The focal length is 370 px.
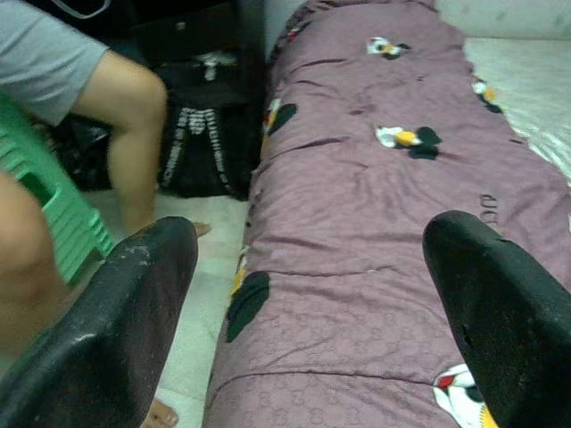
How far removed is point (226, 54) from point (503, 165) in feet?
2.540

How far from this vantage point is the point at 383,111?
2.588ft

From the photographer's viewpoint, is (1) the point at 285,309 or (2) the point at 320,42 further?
(2) the point at 320,42

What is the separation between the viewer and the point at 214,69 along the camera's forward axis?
1059 millimetres

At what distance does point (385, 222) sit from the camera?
53.9 cm

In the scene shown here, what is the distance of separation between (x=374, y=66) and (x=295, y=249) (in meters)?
0.666

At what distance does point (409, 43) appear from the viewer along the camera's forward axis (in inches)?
41.85

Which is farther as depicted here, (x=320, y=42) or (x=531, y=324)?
(x=320, y=42)

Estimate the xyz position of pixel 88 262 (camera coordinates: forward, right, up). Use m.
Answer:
(0.953, -0.520, -0.126)

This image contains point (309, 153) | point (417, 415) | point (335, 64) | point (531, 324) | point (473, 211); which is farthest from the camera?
point (335, 64)

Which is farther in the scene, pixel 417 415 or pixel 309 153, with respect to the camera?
pixel 309 153

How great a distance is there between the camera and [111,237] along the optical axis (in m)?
1.007

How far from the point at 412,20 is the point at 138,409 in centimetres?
127.9

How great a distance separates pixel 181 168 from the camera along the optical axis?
1133 millimetres

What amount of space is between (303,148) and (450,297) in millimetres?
632

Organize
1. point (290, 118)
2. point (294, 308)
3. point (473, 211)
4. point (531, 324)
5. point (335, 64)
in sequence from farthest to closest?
1. point (335, 64)
2. point (290, 118)
3. point (473, 211)
4. point (294, 308)
5. point (531, 324)

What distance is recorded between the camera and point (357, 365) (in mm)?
376

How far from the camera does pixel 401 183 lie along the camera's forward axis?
61.3 centimetres

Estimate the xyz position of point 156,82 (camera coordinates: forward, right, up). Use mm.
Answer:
(780, -281, 283)

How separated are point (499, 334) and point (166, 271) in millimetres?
68

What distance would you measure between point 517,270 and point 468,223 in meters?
0.024

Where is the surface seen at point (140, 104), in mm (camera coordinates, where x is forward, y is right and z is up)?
(760, -307, 229)

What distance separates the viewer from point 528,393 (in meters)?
0.062
